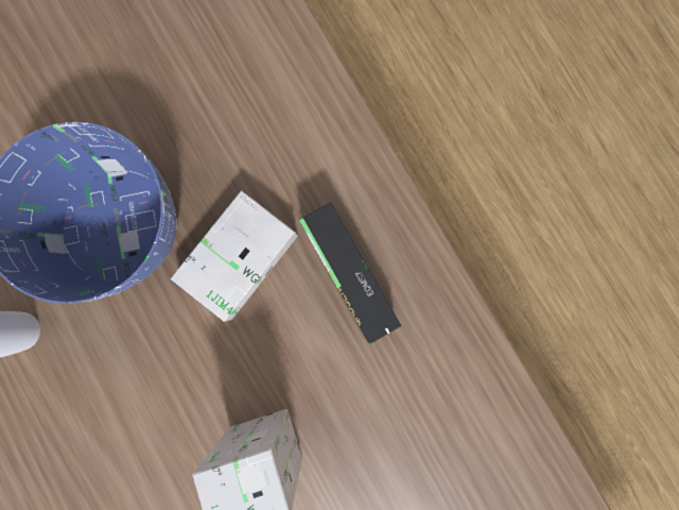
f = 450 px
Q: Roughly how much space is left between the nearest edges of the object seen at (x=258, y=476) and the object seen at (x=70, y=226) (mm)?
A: 114
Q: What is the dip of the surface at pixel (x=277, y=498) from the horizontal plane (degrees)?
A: 1
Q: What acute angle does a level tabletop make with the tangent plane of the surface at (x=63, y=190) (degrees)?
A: 72
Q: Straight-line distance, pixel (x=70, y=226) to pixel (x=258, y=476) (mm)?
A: 230
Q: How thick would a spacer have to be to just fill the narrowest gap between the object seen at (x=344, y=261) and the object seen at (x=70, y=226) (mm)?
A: 84
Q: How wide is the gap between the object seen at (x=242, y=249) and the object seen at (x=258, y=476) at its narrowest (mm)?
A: 74
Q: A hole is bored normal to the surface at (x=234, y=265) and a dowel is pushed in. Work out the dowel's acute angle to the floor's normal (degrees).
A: 0
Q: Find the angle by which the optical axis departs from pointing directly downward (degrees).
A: 5
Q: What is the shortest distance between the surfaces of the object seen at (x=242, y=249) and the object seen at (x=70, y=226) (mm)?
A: 11
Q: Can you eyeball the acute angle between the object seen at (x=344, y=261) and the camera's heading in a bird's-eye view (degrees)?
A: 34
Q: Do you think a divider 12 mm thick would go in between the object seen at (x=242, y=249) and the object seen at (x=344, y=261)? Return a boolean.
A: false
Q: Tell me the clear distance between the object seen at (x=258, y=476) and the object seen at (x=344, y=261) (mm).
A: 76
